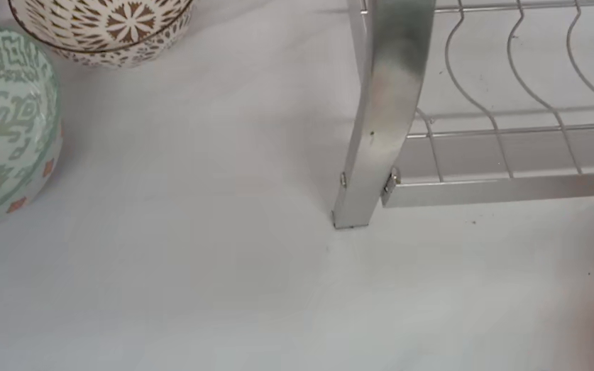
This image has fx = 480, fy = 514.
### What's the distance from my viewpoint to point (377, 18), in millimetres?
Roughly 145mm

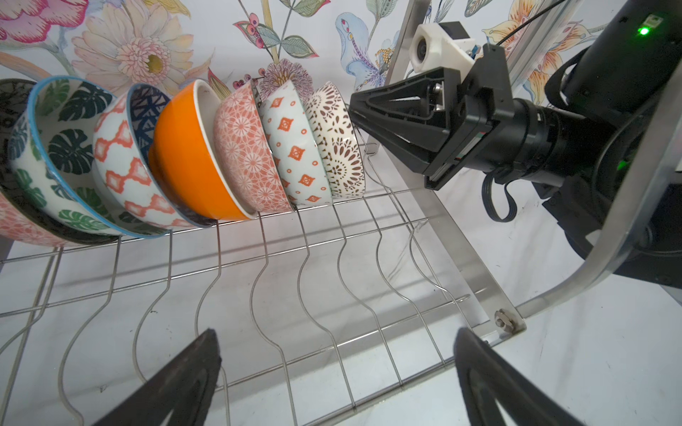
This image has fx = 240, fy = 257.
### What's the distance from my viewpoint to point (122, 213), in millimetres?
Roughly 174mm

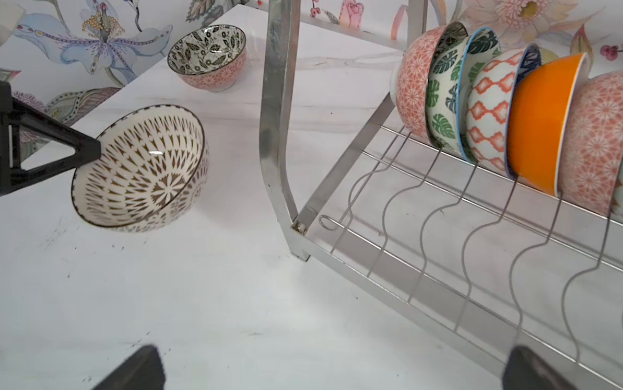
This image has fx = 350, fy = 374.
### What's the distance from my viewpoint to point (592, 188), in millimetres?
Roughly 257mm

